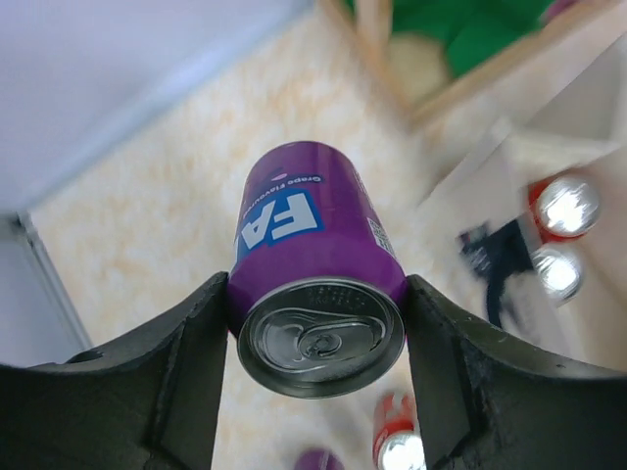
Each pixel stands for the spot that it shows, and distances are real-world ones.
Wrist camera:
Query: How far is the spot at (451,304) away from the spot at (184,419)? Round it.
Result: 8 cm
Query: Give me the depth of the can at (314,255). Round it. Don't guess: give "None" if it isn't shown.
Result: 11 cm
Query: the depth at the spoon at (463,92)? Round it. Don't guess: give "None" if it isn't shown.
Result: None
